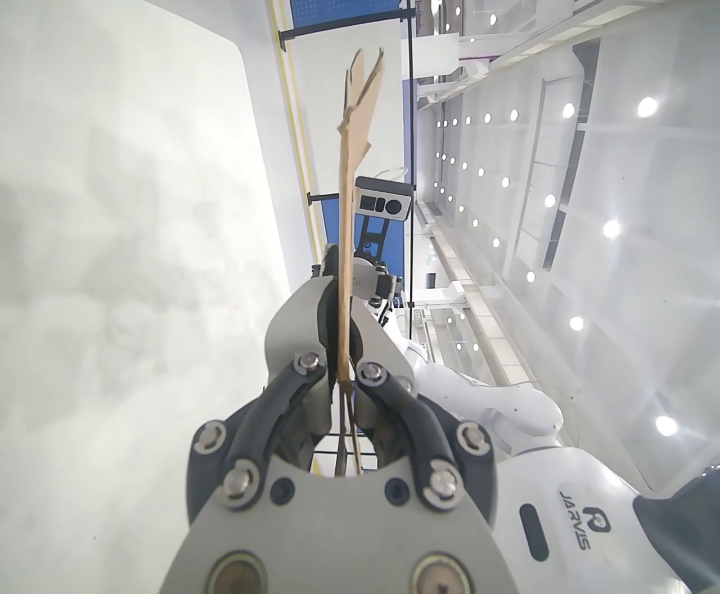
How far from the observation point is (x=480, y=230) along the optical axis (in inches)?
233.69

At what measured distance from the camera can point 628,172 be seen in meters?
2.791

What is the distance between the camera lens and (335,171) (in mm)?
2911

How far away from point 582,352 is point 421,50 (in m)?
4.845

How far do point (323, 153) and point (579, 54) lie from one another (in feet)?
12.384

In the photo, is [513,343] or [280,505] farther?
[513,343]

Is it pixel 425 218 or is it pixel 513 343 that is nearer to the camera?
pixel 513 343

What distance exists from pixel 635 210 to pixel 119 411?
443.9 centimetres

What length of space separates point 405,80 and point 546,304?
3923 millimetres

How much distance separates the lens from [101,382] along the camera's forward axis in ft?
0.742

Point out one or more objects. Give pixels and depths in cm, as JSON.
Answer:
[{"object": "thin carton", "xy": [348, 185], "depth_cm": 11.2}]

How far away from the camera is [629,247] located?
9.475 feet

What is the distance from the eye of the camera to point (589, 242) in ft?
11.207

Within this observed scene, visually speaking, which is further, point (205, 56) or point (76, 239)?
point (205, 56)

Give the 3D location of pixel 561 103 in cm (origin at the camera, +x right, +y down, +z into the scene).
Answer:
(312.0, -284.2, 357.5)

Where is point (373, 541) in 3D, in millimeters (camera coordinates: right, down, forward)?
(6, 46, 49)

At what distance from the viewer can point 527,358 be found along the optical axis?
4.638 meters

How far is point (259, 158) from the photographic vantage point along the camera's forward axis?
0.549 metres
